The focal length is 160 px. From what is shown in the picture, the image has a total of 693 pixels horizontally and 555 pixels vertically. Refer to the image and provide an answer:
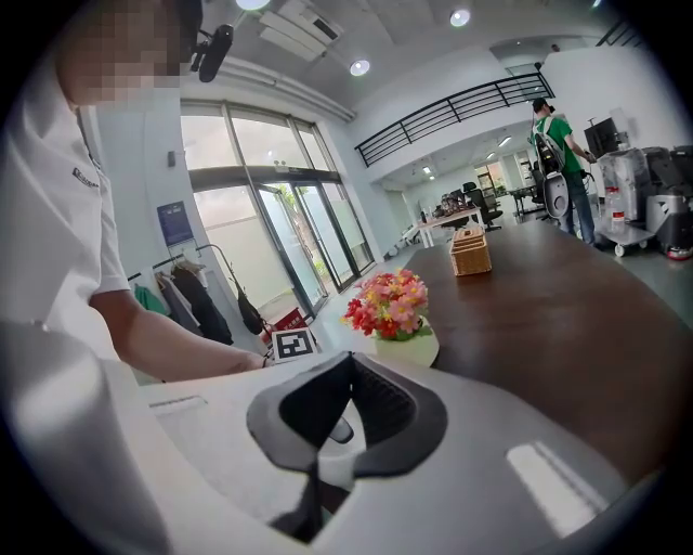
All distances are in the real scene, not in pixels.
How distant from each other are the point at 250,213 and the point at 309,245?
1.074 meters

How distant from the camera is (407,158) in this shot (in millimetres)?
3665

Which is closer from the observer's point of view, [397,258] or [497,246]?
[497,246]

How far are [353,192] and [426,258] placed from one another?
347.2 cm

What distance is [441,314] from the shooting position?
0.378 meters

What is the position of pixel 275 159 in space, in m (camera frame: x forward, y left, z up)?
(2.418, 1.351, 2.024)

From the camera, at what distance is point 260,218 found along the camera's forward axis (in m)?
2.122

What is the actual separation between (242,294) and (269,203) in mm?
1581

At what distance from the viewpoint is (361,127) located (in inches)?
152.47

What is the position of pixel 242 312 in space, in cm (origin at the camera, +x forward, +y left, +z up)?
(137.0, 104.1, -36.4)

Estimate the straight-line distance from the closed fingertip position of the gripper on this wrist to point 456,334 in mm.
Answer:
303

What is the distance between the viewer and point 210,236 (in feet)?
5.210

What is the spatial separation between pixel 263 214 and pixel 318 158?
2.287 m

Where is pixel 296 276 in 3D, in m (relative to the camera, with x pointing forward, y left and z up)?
(2.415, 0.844, -0.041)

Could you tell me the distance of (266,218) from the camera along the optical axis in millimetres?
2175

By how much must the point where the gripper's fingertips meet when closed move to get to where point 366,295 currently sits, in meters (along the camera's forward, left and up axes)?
(0.145, -0.030, 0.020)

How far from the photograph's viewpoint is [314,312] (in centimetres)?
255.4

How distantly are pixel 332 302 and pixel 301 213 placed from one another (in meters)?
1.669

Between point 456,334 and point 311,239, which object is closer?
point 456,334

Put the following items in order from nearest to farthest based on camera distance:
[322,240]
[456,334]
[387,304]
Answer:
[387,304] → [456,334] → [322,240]

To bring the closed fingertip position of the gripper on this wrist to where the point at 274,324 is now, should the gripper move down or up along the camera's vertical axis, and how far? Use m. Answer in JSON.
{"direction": "down", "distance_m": 0.440}

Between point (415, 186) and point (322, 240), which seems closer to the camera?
point (322, 240)

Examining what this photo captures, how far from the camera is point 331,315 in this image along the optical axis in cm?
233.9

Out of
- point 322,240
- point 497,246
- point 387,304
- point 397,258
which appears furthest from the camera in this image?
point 397,258

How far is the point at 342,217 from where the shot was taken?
11.856 feet

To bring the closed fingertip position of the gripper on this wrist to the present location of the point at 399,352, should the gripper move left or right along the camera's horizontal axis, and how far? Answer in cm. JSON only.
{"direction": "right", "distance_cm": 8.4}

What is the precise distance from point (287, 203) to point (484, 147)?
219.14 inches
